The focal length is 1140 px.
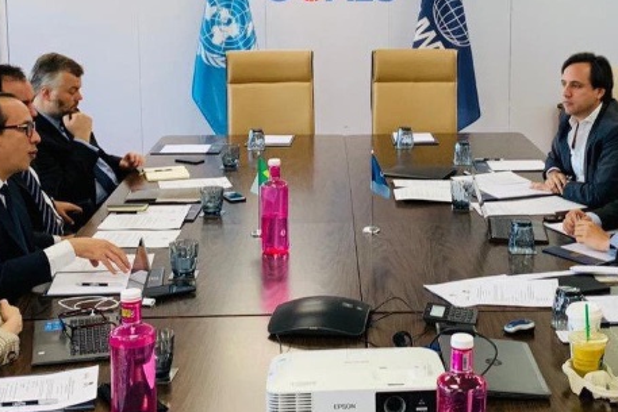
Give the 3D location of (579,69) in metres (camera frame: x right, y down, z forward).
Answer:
(1.12, -0.57, 4.72)

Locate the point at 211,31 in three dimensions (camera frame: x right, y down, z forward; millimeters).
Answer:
(-639, -1146, 7553)

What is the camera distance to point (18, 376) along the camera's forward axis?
243cm

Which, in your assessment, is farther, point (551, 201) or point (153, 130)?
point (153, 130)

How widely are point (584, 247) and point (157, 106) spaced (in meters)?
4.87

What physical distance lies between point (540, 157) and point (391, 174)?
0.88 meters

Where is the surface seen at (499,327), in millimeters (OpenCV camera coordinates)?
(447, 285, 2662)

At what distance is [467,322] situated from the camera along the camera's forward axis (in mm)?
2640

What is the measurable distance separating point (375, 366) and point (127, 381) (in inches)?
17.2

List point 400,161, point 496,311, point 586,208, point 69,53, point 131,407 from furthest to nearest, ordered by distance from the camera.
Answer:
1. point 69,53
2. point 400,161
3. point 586,208
4. point 496,311
5. point 131,407

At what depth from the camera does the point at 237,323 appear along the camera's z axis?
274 cm

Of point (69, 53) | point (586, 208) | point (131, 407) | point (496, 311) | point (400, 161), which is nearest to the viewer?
point (131, 407)

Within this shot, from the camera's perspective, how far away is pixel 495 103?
7890mm

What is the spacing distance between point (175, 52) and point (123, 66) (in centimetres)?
36

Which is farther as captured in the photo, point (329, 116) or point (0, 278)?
point (329, 116)

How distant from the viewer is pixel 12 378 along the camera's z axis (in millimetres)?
2403

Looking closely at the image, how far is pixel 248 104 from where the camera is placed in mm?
6258

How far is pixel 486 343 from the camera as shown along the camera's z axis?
248 cm

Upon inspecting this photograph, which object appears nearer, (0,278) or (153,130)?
(0,278)

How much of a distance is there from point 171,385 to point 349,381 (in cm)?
51

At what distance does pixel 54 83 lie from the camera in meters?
4.86

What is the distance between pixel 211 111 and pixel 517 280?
15.8 feet

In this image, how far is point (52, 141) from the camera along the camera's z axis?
4.86 m
